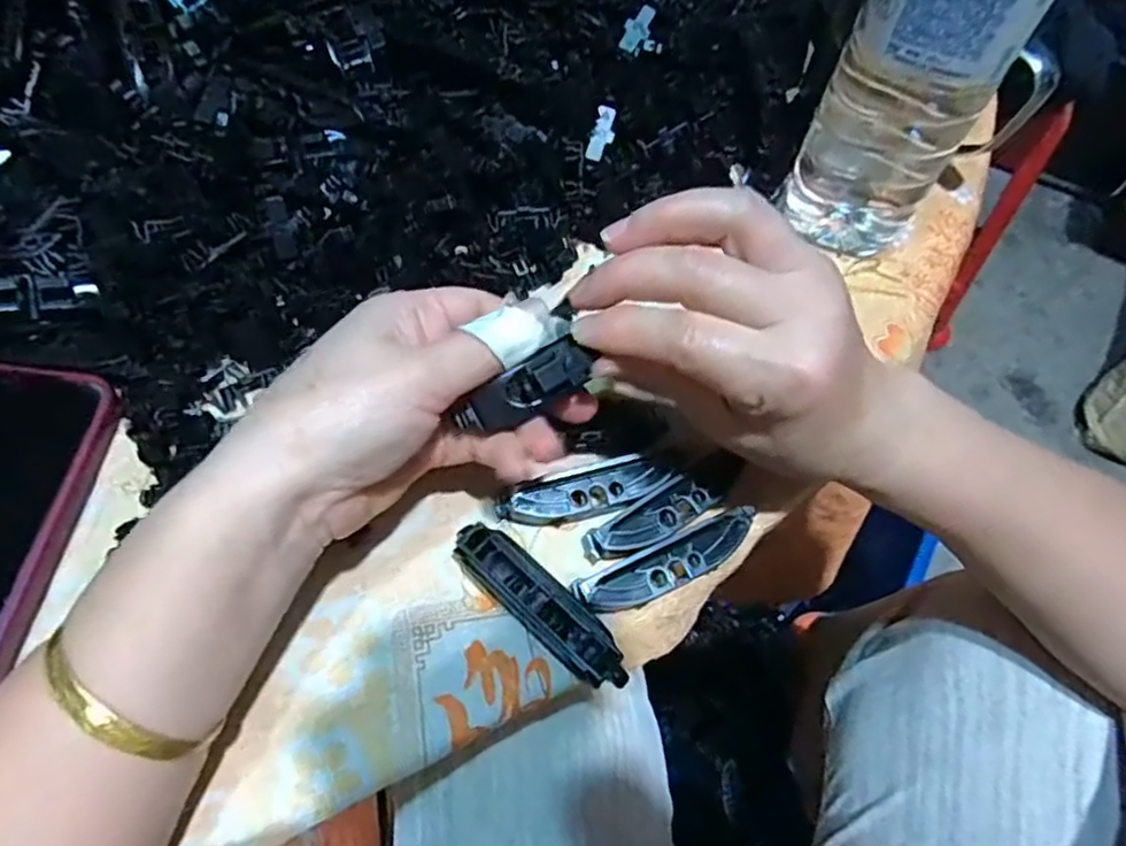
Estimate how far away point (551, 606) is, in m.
0.27
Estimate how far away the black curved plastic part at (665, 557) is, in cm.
28.8
